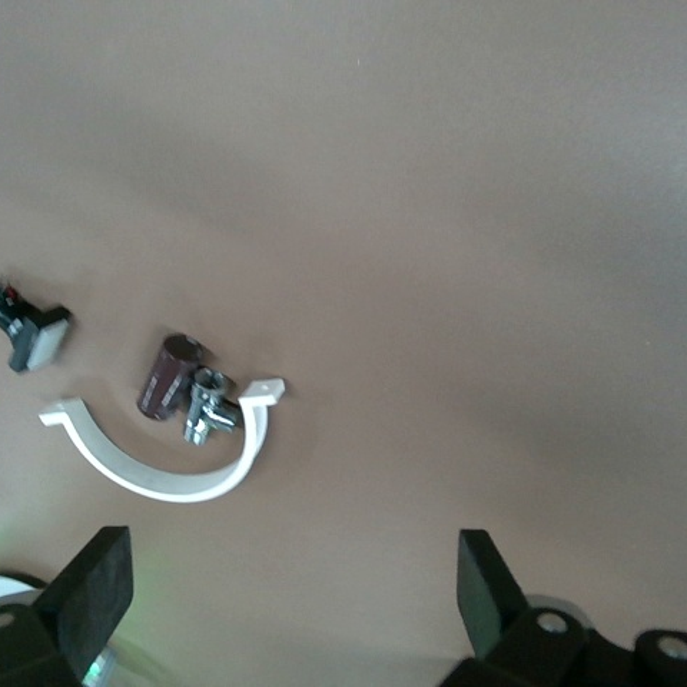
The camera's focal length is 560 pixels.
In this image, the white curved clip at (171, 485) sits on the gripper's left.
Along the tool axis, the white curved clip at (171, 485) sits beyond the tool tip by 10.9 in.
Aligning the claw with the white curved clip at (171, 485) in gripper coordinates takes 4.7 in to the left and 2.9 in down.
